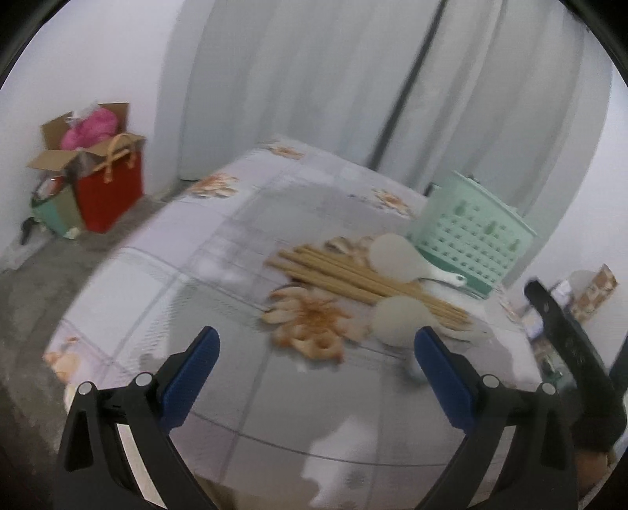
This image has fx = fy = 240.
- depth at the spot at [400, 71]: 0.726 meters.
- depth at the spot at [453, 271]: 0.327 meters.
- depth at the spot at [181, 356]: 0.076 meters.
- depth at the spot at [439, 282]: 0.322 meters.
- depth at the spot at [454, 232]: 0.292 meters.
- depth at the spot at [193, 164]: 1.087 meters.
